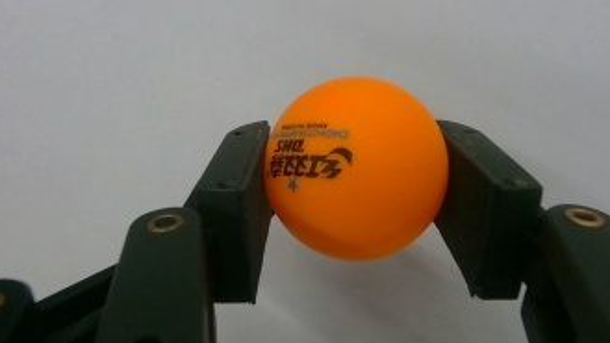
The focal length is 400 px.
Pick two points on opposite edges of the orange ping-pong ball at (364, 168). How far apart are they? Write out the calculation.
Actual size ≈ 3.8 cm
Edges: (266, 168), (447, 168)
Size in the image = 447 - 266 = 181 px
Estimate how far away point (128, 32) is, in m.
0.20
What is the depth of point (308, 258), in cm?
13.6
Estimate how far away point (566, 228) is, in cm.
6.7
